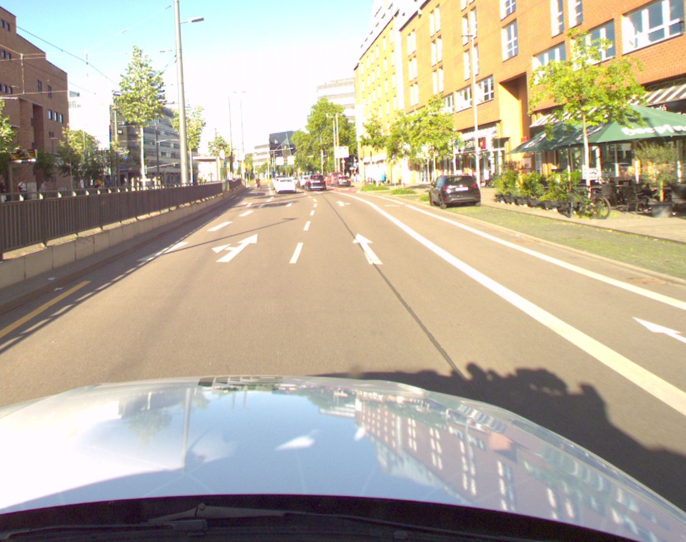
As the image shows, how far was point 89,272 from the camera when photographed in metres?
8.54

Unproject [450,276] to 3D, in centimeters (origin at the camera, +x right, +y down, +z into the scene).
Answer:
(165, 4, 924)

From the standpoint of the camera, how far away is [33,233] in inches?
300

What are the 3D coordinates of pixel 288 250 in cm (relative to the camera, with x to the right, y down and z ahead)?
(-131, -44, 1187)

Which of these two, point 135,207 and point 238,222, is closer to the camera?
point 135,207

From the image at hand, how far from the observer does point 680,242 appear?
12.4 m

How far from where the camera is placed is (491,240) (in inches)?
559

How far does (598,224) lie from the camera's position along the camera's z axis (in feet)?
52.8

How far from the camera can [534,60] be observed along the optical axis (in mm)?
32276

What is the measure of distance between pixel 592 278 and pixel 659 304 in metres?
1.82

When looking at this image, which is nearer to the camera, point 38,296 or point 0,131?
point 38,296

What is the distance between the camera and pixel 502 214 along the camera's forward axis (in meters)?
21.5

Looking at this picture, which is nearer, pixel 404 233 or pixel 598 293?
pixel 598 293

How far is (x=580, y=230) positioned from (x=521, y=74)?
21954 millimetres

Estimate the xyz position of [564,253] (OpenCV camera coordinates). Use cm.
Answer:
(447, -48, 1224)

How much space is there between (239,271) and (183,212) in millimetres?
11472

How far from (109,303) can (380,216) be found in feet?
53.6

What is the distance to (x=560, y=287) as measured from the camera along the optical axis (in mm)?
8577

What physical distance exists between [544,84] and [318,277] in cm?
1204

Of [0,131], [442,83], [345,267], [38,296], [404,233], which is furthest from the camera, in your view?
[442,83]

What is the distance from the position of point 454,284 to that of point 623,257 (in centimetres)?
447

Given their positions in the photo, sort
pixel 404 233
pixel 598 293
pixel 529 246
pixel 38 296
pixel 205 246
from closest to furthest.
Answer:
pixel 38 296 < pixel 598 293 < pixel 205 246 < pixel 529 246 < pixel 404 233

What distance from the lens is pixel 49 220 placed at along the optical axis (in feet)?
27.1
